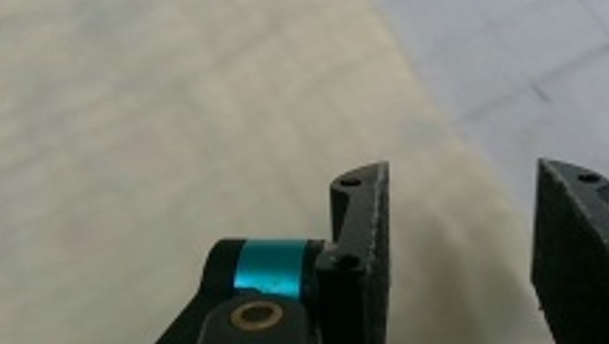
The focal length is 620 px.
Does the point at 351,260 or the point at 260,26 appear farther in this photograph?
the point at 260,26

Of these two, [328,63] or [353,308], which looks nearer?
[353,308]

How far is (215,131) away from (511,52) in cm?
7.4

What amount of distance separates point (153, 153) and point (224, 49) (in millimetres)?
32

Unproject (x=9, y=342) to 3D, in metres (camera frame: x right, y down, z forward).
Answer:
(-0.061, 0.036, 0.139)

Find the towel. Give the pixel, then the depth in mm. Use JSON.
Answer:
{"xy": [57, 94], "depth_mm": 166}

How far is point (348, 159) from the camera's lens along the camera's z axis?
141 mm

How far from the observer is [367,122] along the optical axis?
0.474ft

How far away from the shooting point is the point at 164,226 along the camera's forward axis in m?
0.143

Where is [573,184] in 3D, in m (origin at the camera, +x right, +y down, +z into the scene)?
(0.039, 0.002, 0.084)

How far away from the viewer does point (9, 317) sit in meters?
0.141

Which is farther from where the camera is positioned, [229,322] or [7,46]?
[7,46]

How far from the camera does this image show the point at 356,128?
0.474 feet

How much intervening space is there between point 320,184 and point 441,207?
0.028 m

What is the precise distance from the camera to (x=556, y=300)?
0.085 meters

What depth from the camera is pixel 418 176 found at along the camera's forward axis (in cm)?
13.6

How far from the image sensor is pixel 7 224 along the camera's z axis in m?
0.152

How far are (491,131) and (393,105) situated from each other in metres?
0.024
